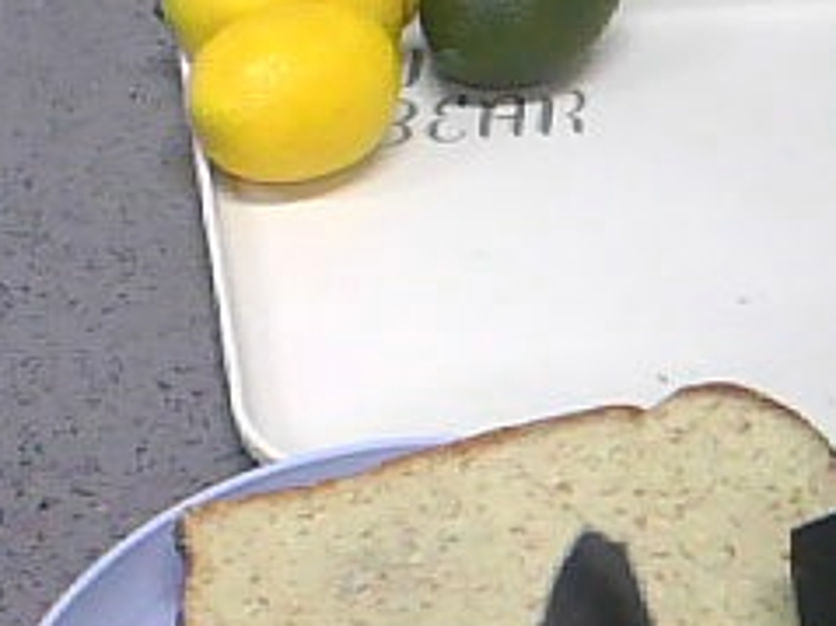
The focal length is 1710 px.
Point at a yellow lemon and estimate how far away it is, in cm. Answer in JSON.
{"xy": [295, 85], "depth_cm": 53.9}
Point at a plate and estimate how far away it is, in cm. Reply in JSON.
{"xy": [830, 190], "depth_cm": 56.7}
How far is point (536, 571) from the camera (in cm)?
35.5
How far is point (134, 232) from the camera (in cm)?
55.6
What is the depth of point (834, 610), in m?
0.294
